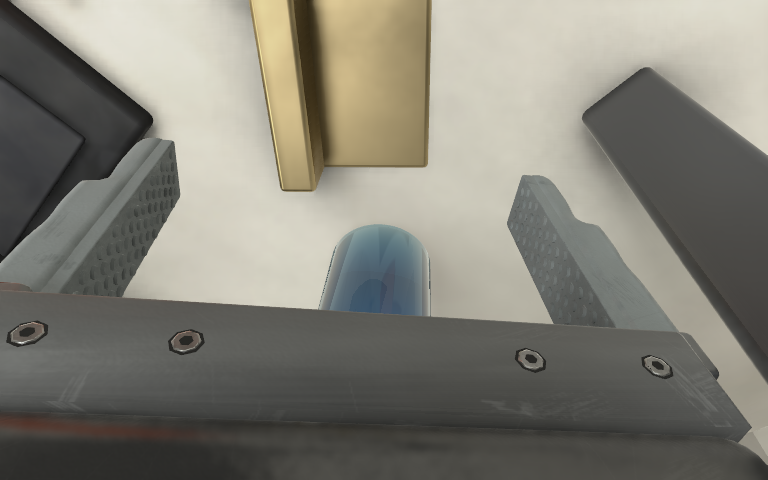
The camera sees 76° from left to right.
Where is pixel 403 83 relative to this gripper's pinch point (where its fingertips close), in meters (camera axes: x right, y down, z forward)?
(0.021, -0.063, 0.094)

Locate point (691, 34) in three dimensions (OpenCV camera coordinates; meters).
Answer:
(0.147, -0.099, 0.236)

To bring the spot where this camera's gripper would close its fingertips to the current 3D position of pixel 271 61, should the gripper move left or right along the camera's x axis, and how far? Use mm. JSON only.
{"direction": "left", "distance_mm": 41}

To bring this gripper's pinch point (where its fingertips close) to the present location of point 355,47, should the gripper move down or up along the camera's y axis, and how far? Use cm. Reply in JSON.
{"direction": "up", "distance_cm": 7.9}

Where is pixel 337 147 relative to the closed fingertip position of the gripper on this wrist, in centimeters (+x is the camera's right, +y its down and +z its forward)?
(-1.6, -3.4, 11.8)

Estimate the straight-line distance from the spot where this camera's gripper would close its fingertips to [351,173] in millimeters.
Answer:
131

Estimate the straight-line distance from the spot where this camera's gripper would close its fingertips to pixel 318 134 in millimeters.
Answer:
115

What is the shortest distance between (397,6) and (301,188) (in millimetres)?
102

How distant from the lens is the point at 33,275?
0.305ft

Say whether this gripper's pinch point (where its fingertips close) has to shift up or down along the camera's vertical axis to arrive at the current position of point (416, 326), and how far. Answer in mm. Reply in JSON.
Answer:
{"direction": "down", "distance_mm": 32}

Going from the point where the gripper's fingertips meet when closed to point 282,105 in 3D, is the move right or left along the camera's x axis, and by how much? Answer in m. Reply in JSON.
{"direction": "left", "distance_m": 0.038}

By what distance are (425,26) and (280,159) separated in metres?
0.098

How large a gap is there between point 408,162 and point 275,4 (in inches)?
4.30

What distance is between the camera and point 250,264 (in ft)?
1.103

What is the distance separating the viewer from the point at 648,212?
7.24 inches

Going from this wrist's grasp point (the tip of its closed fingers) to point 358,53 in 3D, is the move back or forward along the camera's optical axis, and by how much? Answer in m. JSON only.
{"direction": "forward", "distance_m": 0.087}

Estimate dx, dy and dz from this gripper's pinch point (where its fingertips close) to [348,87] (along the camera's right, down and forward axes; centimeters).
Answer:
(-0.8, -6.2, 9.8)

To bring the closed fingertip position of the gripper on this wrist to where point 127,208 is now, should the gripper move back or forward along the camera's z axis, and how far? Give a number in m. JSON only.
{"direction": "back", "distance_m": 0.043}

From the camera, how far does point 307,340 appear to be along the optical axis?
2.84 inches

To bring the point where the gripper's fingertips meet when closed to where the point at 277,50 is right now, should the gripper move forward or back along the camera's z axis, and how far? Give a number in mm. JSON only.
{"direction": "forward", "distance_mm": 60}
